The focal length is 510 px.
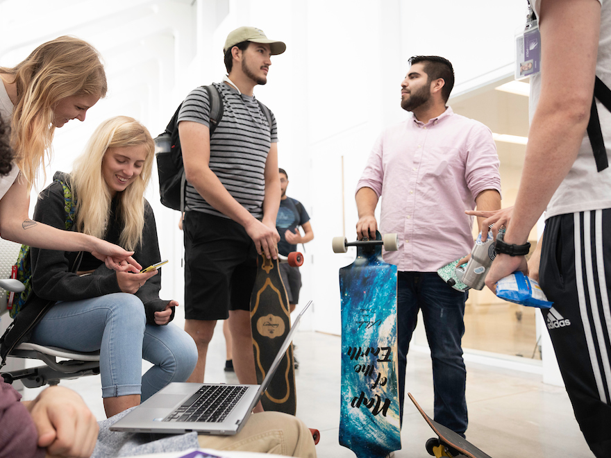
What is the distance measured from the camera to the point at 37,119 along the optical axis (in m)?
1.58

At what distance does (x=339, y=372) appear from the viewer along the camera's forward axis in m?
4.04

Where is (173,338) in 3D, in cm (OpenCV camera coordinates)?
(-50, 42, 191)

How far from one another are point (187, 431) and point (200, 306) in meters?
1.22

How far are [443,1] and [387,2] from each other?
2.64 feet

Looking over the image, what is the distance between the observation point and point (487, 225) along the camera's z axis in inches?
54.8

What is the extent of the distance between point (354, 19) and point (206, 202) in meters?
4.54

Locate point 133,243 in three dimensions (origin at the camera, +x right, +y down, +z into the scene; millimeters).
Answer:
(-689, 57, 2018)

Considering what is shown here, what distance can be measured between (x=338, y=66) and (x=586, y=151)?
5.59 metres

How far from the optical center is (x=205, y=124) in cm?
213

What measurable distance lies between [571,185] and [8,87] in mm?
1622

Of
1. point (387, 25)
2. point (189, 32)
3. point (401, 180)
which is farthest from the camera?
point (189, 32)

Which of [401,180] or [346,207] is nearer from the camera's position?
[401,180]

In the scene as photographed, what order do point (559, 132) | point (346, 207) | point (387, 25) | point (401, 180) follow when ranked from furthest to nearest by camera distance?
point (346, 207) → point (387, 25) → point (401, 180) → point (559, 132)

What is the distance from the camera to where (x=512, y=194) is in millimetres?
5025

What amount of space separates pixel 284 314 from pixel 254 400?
3.82 feet

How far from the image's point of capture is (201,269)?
2075 millimetres

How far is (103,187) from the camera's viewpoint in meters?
1.98

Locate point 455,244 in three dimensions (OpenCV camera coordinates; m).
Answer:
(0.63, 0.07, 2.12)

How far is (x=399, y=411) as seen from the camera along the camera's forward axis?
193 centimetres

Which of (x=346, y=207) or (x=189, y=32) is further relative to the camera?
(x=189, y=32)

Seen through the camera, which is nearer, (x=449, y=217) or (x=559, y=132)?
(x=559, y=132)

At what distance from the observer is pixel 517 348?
14.9 ft
